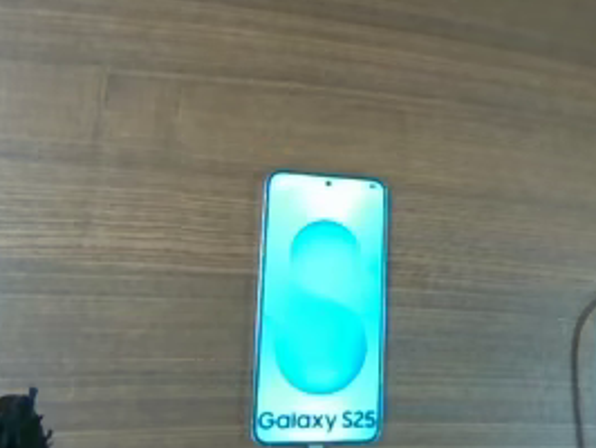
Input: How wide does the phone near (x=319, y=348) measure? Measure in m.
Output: Somewhere near 0.071m.
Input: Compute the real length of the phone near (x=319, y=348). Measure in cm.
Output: It's 14.4cm long.
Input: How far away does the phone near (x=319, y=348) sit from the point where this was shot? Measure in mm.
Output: 394mm.
